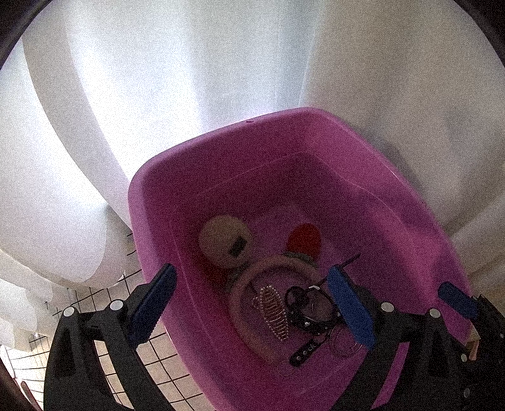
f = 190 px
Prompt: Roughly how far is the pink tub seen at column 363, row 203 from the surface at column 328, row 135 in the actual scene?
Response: 10.3 cm

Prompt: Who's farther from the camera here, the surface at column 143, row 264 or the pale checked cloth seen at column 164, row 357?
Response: The pale checked cloth seen at column 164, row 357

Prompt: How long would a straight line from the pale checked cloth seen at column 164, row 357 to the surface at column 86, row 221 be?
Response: 26.4 cm

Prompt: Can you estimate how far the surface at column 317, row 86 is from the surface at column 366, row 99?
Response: 6.6 cm

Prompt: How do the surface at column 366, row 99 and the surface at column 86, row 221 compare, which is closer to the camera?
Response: The surface at column 366, row 99

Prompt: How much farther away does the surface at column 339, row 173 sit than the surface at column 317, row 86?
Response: 4.7 cm

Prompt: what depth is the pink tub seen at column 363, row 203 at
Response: 23.2 cm

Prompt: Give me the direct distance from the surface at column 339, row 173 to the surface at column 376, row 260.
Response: 14.1 cm

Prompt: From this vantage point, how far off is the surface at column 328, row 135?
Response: 23.2 cm

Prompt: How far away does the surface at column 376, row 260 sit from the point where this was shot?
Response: 24.0 cm

